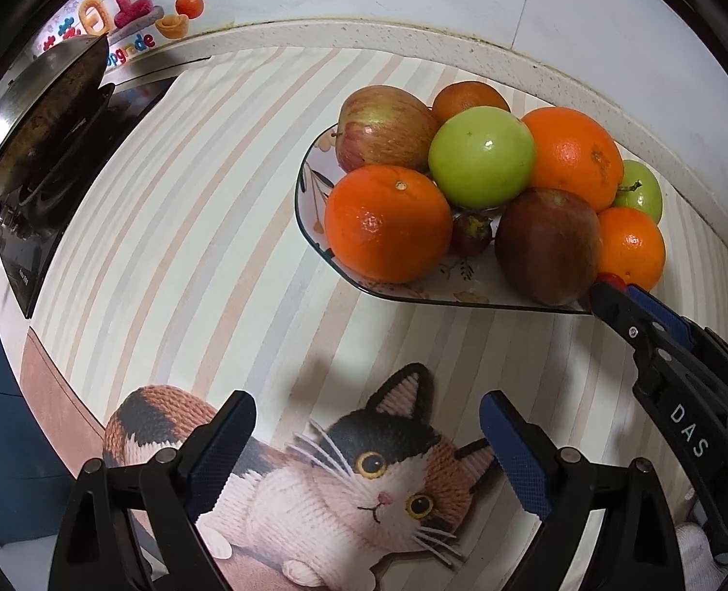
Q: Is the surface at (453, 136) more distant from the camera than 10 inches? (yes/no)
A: no
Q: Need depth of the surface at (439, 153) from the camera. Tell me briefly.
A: The surface at (439, 153) appears at a camera distance of 5.3 inches.
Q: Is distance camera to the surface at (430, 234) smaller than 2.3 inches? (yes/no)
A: no
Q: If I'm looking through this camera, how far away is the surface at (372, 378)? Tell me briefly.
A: The surface at (372, 378) lies at roughly 6.4 inches from the camera.
